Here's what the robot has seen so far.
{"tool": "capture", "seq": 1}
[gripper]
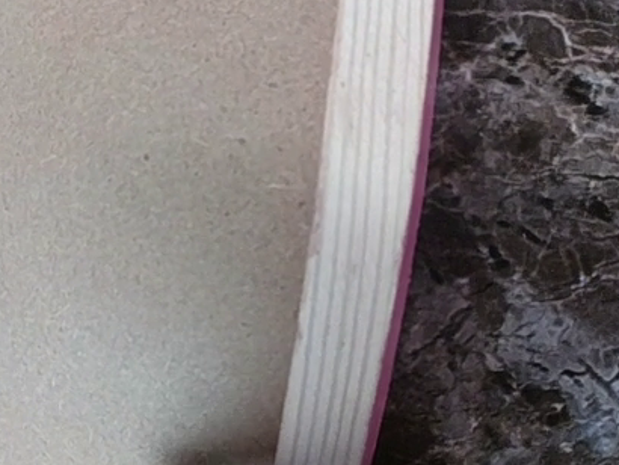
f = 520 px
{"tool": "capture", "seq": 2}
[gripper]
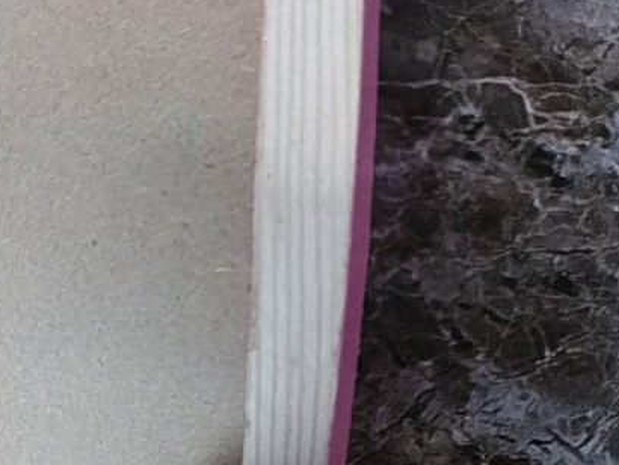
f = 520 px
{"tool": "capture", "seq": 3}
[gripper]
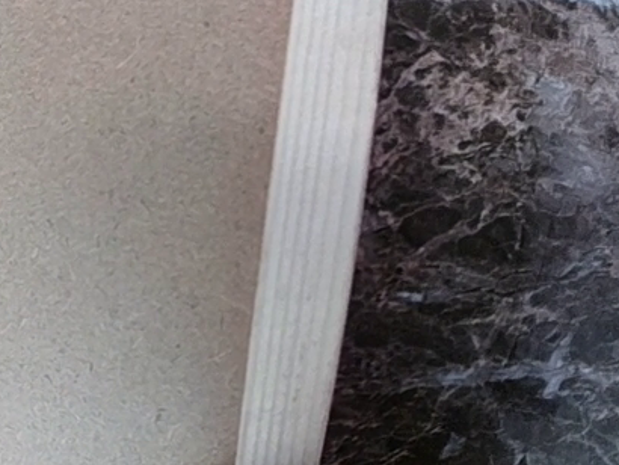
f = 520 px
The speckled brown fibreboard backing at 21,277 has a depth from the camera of 0.094 m.
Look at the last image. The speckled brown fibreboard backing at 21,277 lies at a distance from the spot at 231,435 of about 0.054 m.
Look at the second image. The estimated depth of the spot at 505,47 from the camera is 0.080 m.
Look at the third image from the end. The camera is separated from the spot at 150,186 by 0.102 m.
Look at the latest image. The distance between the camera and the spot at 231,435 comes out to 0.094 m.
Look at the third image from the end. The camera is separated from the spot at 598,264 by 0.082 m.
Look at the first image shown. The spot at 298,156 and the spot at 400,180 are 0.022 m apart.
